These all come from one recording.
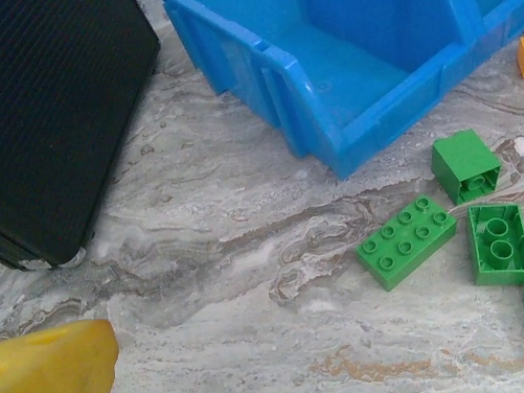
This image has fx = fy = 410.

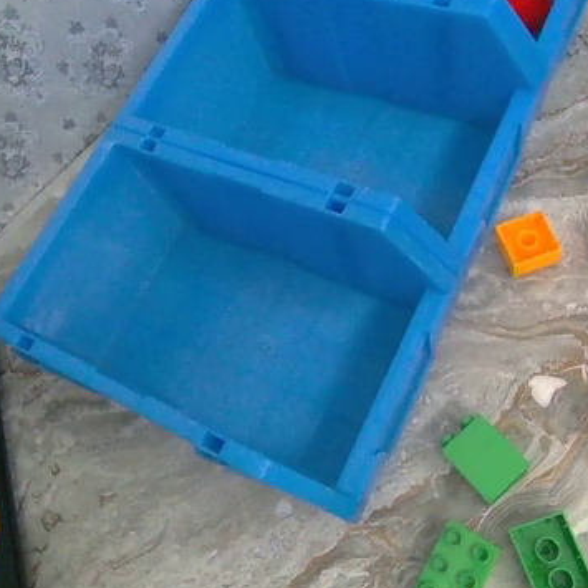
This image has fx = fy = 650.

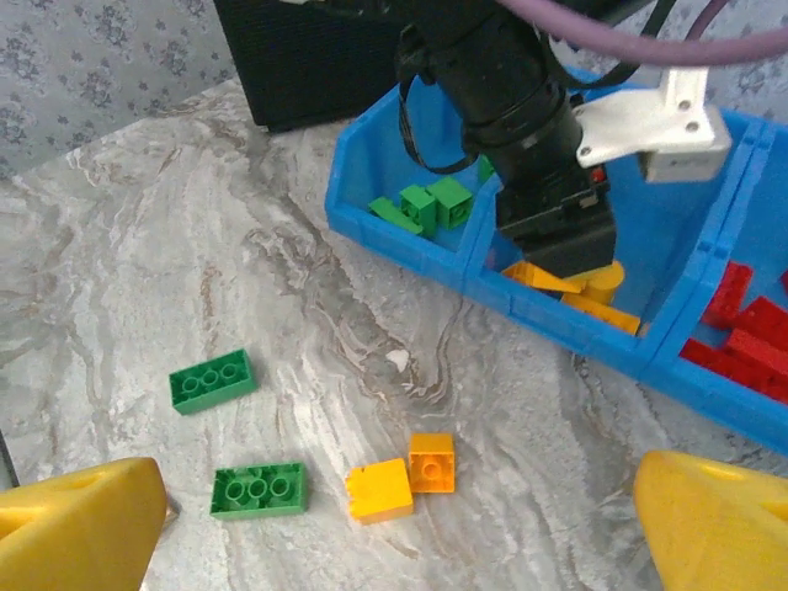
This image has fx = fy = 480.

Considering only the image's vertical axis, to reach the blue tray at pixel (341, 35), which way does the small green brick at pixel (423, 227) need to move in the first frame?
up
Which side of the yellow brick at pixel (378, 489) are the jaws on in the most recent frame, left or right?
right
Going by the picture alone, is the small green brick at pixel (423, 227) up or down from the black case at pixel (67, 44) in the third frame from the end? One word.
down
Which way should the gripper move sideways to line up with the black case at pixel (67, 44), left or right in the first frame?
left
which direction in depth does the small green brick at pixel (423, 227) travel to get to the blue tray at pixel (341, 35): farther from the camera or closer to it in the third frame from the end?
farther
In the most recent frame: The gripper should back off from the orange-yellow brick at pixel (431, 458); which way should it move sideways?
left
